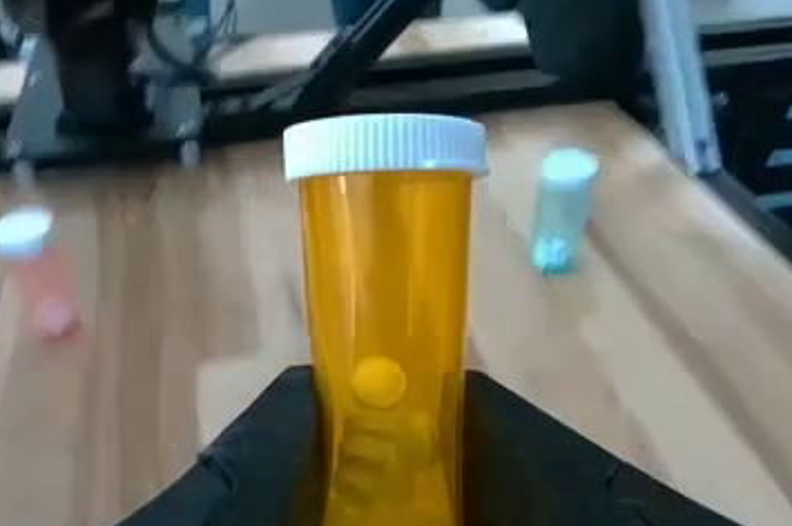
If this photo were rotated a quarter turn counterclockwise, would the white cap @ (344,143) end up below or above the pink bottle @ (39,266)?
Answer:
above
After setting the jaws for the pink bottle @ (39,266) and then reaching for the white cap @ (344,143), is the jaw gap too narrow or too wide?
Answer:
too wide
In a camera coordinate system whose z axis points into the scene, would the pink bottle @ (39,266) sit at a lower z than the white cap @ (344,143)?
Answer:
no
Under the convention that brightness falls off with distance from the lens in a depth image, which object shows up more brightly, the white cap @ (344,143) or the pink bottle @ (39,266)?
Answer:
the white cap
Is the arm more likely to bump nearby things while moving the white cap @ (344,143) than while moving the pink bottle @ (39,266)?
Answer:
no
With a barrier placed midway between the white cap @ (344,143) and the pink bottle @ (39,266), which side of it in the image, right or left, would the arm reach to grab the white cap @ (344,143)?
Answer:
right
